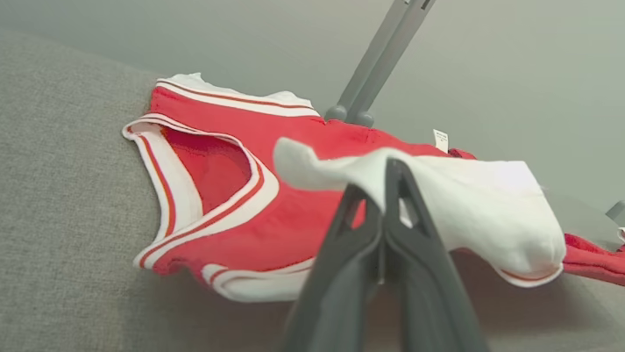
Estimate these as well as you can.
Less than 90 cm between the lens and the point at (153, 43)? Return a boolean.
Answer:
True
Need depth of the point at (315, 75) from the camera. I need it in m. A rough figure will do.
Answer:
0.76 m
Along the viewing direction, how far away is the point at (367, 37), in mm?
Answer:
726 mm
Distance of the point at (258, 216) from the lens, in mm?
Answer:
269 mm
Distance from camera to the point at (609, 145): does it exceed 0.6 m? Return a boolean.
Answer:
True
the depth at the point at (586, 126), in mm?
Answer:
953 mm
